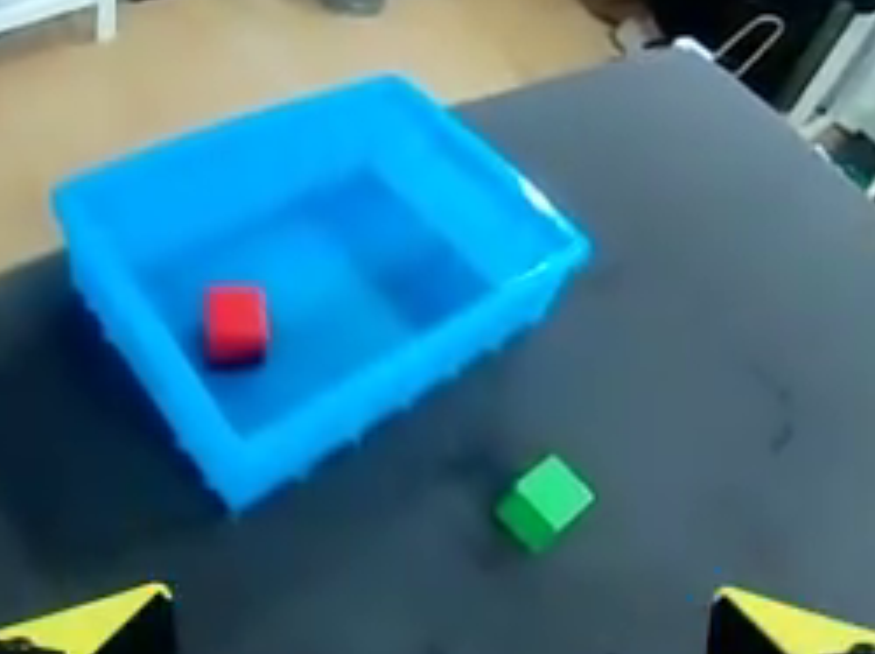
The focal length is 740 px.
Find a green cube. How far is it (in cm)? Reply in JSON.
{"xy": [551, 498], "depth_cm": 33.5}
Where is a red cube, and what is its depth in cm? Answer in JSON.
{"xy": [232, 306], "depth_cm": 34.3}
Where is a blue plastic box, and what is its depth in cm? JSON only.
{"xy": [400, 246], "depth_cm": 44.2}
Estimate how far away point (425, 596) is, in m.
0.317
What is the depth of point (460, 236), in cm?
44.7
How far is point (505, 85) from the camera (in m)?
1.970
